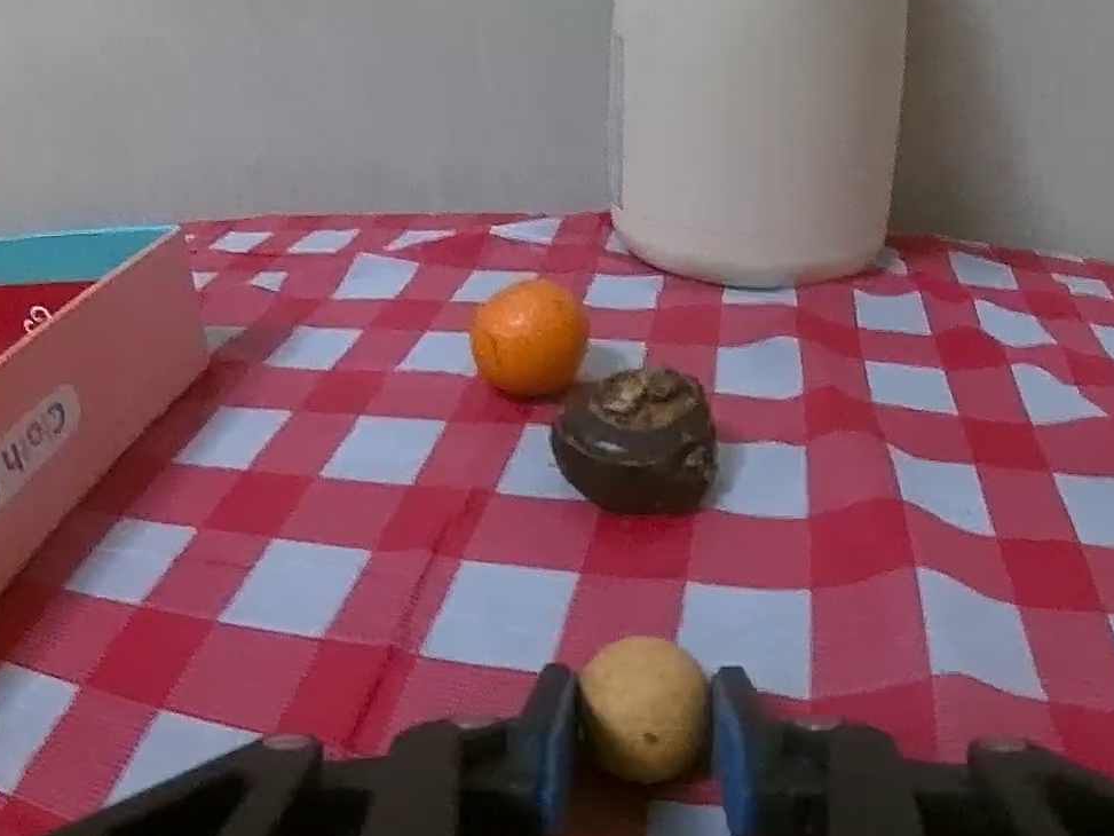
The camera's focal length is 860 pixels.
If the small orange near [528, 336] and the white thermos jug swapped places, which one would move rightward in the picture, the small orange near [528, 336] or the white thermos jug?
A. the small orange
B. the white thermos jug
A
Which one, the small orange near [528, 336] or the white thermos jug, is not the rightmost of the two?
A. the white thermos jug
B. the small orange
B
A robot must reject the incorrect claim about distance to the camera. Which does it reject: the small tan round fruit near [642, 725] is nearer or the dark brown fruit near [638, 455] is nearer?
A. the small tan round fruit is nearer
B. the dark brown fruit is nearer
B
At a constant speed, which of the small tan round fruit near [642, 725] or the white thermos jug would the camera reach sooner if heading straight for it?
A. the white thermos jug
B. the small tan round fruit
B
